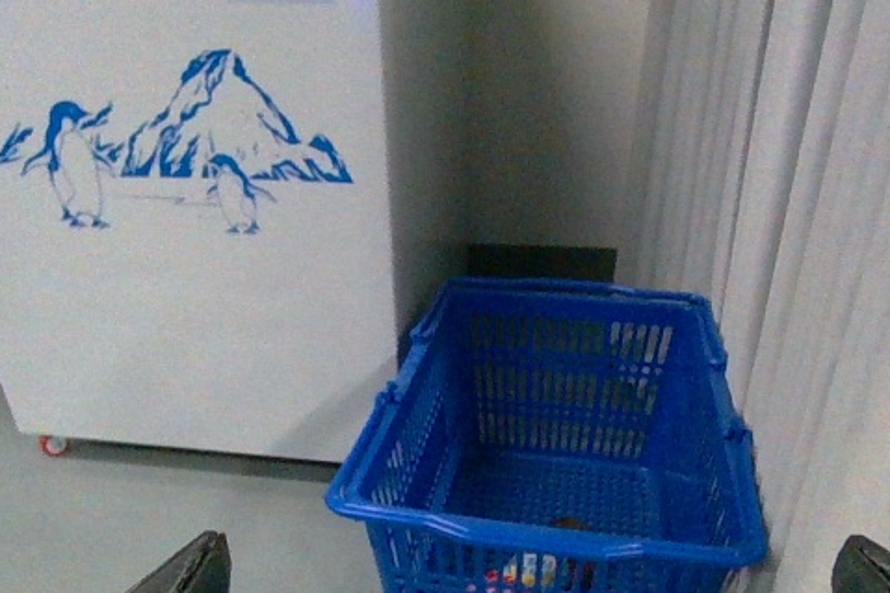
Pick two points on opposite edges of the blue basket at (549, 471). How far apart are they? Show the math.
Real size ~ 33.3 cm
Edge pixels: (353, 451), (760, 516)
Apparent size = sqrt((760 - 353)**2 + (516 - 451)**2) = 412 px
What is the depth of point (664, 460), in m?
0.87
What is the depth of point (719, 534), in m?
0.61
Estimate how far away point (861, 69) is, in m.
0.40
